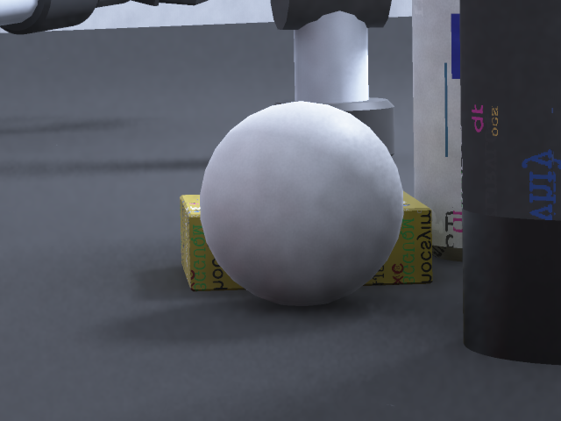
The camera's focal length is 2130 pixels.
(1) Of the spot at 84,30 and the ball near 301,203, which has the smaller depth?
Solution: The ball near 301,203 is in front.
(2) Camera-to-spot at 386,131 range?
Solution: Somewhere near 1225mm.
(3) How far apart, point to point, are the ball near 301,203 and the spot at 84,30?
Solution: Straight line: 3987mm.
(4) Report the depth value at the spot at 451,132.
Solution: About 788mm.
(5) Report the depth value at the spot at 164,249.
Solution: Looks like 851mm.
